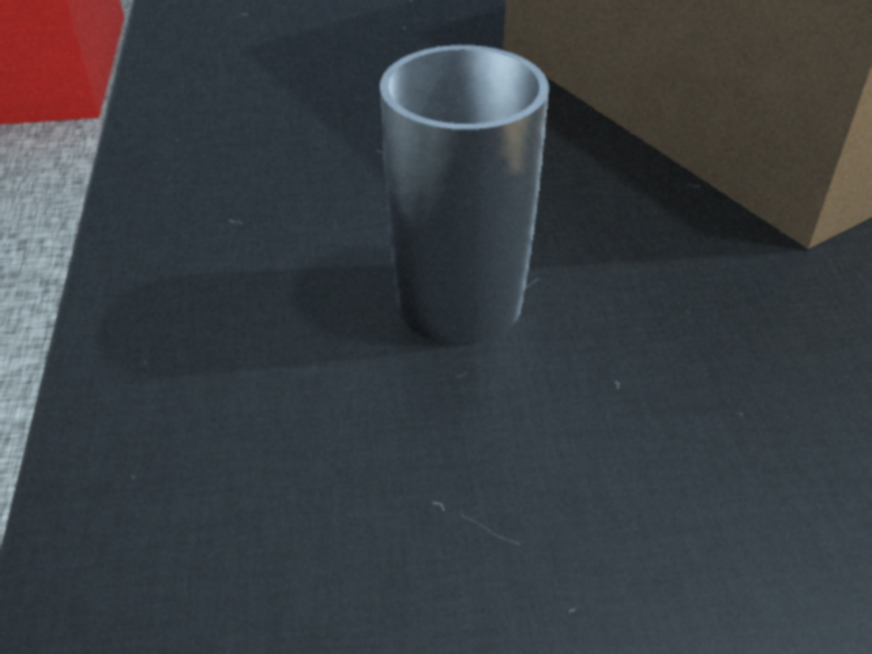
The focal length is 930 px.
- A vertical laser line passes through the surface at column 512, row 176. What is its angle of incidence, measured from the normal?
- 90°
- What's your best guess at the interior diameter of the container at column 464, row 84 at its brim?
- 37 mm
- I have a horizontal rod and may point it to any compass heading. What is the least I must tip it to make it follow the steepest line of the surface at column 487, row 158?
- 90°
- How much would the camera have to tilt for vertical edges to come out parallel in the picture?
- 43°
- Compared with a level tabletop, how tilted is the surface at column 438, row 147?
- 90°
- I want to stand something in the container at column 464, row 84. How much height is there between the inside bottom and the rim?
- 66 mm
